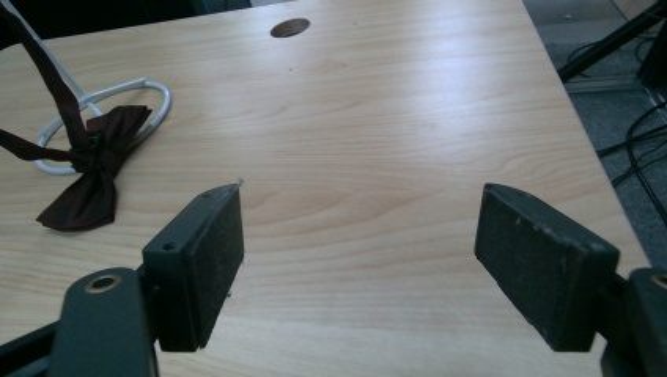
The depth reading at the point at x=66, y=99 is 0.23 metres.
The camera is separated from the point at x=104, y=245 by 0.23 metres.
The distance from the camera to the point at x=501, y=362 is 0.15 metres.
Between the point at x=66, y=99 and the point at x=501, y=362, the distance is 0.30 metres.
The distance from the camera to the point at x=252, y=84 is 0.34 metres.
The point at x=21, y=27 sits 0.22 metres from the camera.
